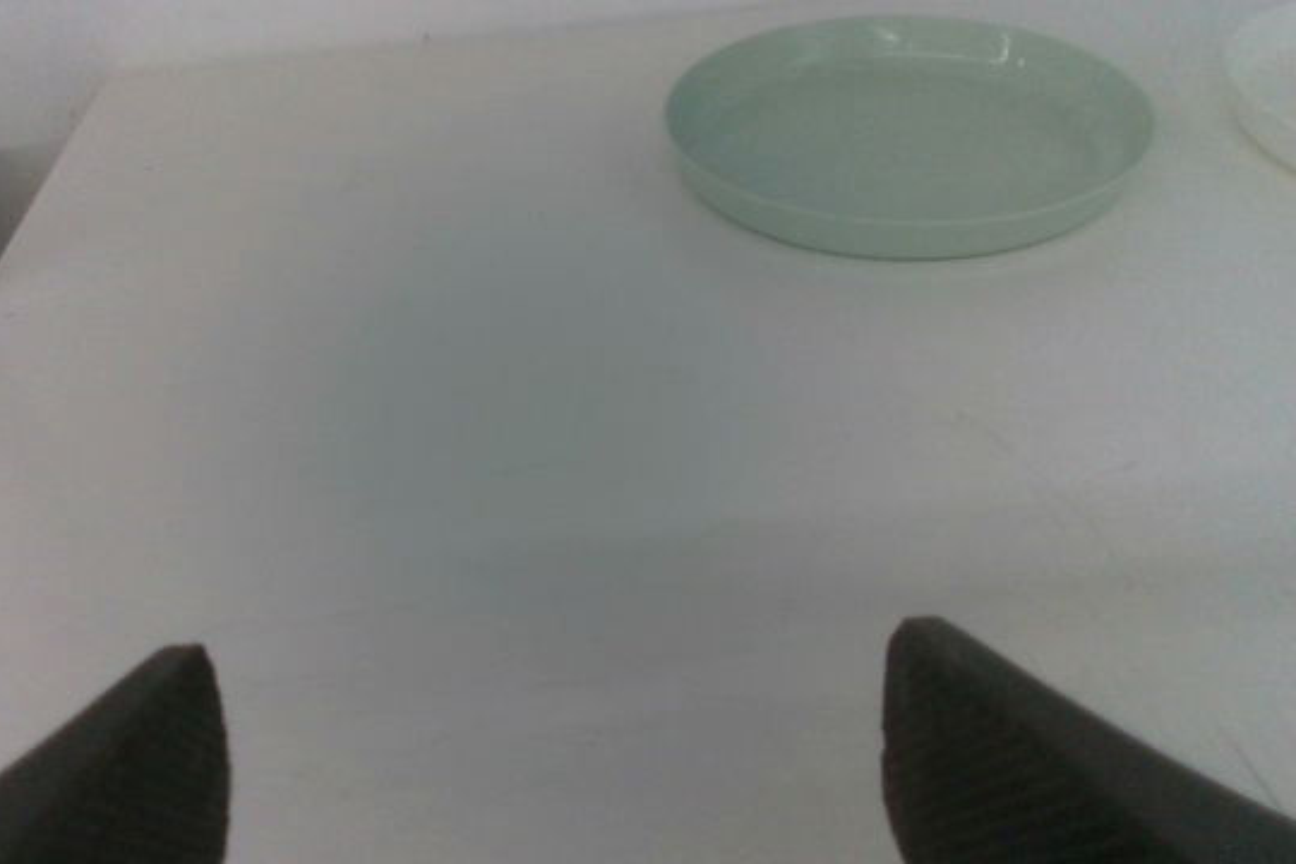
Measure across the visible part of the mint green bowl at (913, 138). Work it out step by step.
Actual span ≈ 18.0 cm
Edge pixels: (670, 138), (1150, 138)
Span in the image = 1150 − 670 = 480 px
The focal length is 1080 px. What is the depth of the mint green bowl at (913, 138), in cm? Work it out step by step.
Depth = focal length × actual span / span in the image = 1080 × 18.0 / 480 = 40.5 cm
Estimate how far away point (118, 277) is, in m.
0.424
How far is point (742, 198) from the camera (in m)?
0.398
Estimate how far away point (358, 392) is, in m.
0.353
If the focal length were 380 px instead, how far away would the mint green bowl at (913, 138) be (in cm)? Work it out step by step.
Depth = focal length × actual span / span in the image = 380 × 18.0 / 480 = 14.2 cm
